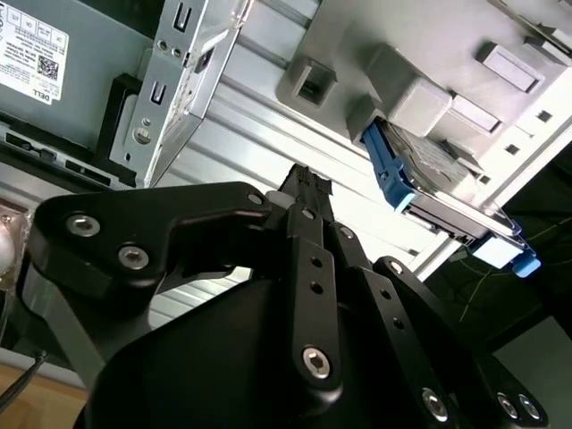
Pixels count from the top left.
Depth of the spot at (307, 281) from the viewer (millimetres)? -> Maybe 84 millimetres.
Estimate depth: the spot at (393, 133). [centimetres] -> About 29.1 centimetres.
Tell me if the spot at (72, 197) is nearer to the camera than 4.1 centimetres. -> Nope
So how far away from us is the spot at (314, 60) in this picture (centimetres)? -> Maybe 31.4 centimetres.
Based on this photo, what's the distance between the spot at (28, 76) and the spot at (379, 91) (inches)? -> They're about 8.4 inches apart.
